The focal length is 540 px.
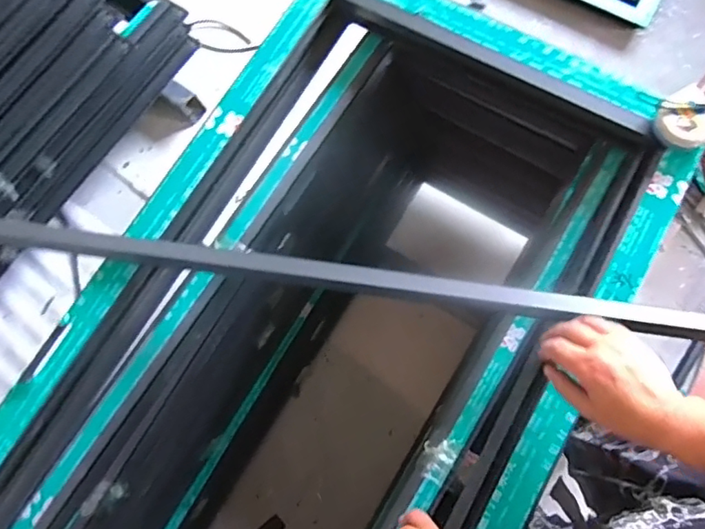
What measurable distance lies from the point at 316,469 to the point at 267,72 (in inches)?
39.60

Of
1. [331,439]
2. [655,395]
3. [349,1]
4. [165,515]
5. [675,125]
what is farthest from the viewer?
[331,439]

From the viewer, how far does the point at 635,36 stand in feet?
5.225

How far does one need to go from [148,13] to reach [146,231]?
933 mm

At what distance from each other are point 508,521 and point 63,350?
1.791 feet

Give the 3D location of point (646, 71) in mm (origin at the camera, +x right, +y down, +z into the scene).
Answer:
(957, -628, 1637)

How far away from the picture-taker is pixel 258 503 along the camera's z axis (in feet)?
4.452

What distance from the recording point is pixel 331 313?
1.325m

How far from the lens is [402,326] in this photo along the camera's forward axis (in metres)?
1.362

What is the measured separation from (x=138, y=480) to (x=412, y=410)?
0.716 meters

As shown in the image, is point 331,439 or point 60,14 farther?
point 331,439

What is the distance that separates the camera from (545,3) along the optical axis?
5.390 ft

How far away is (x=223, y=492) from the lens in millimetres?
1332

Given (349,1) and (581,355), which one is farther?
(349,1)

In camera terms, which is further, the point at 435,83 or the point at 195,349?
the point at 435,83

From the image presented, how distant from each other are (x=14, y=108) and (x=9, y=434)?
2.789 feet

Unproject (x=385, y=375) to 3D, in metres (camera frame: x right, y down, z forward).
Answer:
(0.091, 0.283, 1.399)

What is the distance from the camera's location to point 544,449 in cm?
58.1

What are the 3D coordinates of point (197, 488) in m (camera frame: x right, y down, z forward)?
(-0.303, 0.445, 1.126)

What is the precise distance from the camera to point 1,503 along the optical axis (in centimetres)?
69.1

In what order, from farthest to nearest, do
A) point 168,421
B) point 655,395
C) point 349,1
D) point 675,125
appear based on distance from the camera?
point 168,421
point 349,1
point 675,125
point 655,395

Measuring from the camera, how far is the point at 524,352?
0.665 metres

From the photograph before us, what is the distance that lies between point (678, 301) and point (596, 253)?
37.63 inches
